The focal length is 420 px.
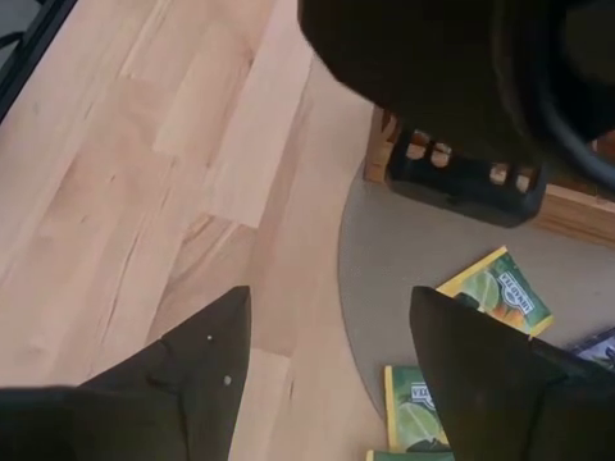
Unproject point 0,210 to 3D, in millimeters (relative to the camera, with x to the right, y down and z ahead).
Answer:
(-202, -13, 266)

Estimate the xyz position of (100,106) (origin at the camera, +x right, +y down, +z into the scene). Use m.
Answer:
(-0.154, -0.092, 0.304)

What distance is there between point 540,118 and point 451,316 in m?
0.04

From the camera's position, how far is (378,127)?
0.32m

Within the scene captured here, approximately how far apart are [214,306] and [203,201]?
0.706ft

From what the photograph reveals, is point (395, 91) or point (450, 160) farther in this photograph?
point (450, 160)

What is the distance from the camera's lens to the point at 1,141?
0.924ft

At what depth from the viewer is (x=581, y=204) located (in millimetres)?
297

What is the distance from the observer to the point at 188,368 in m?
0.06

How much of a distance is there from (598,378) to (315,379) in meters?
0.22

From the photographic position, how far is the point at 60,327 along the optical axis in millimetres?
251

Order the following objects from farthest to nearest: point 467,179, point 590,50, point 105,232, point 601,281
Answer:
point 601,281
point 105,232
point 467,179
point 590,50

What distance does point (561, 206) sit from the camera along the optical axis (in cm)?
30.3

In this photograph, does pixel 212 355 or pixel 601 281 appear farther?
pixel 601 281

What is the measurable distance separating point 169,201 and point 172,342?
0.770 feet

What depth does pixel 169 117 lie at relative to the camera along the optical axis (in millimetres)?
312

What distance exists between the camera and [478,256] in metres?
0.32

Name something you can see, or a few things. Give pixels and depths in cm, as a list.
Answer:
- round grey mat (402,274): 30.3 cm
